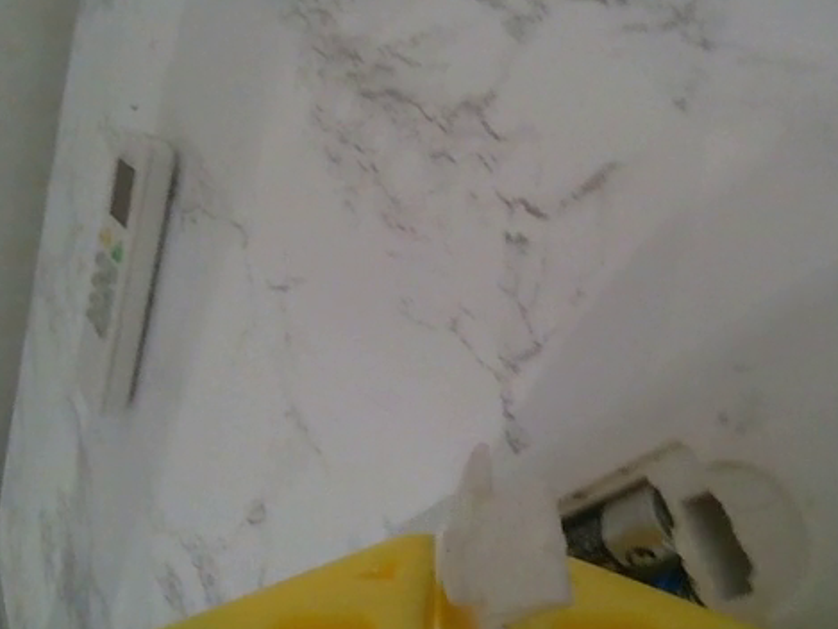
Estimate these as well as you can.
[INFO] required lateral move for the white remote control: left
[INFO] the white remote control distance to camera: 12 in
